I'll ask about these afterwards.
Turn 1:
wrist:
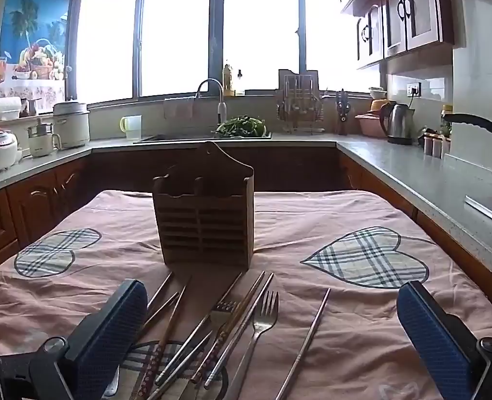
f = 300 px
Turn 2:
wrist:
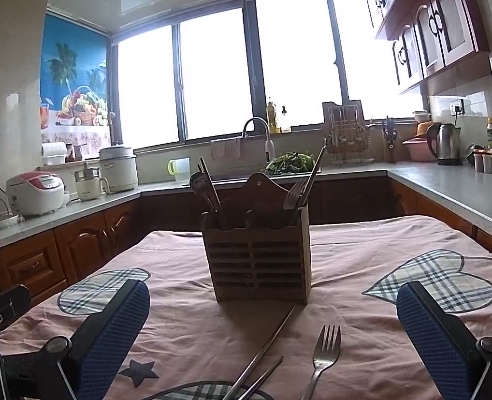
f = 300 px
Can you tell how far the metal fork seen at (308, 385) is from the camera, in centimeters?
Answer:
23.5 centimetres.
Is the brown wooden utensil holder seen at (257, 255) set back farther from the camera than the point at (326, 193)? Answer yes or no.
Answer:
no
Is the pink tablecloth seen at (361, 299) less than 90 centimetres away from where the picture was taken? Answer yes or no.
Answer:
yes
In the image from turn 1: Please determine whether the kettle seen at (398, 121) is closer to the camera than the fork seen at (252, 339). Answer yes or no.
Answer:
no
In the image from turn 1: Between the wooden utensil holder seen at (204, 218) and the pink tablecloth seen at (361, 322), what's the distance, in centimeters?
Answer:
25.7 centimetres
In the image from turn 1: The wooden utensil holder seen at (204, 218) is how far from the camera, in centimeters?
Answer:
Maybe 43.1 centimetres.
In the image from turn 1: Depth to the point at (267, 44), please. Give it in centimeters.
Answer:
203.4 centimetres.
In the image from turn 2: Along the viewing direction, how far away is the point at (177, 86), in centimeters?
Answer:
Maybe 234.3 centimetres.
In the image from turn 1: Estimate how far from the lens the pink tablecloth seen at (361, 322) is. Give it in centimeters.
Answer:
Estimated at 30.7 centimetres.
